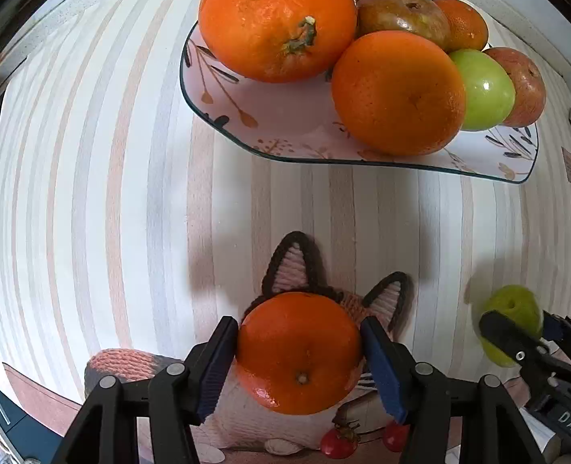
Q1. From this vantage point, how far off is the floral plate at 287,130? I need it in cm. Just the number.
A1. 12.2

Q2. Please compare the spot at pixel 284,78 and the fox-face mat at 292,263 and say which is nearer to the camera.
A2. spot at pixel 284,78

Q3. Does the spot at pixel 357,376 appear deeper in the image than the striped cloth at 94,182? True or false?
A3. false

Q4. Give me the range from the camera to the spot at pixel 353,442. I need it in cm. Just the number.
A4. 11.5

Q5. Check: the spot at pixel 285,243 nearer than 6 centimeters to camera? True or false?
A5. false

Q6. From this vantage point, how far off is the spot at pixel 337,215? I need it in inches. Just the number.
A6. 5.4

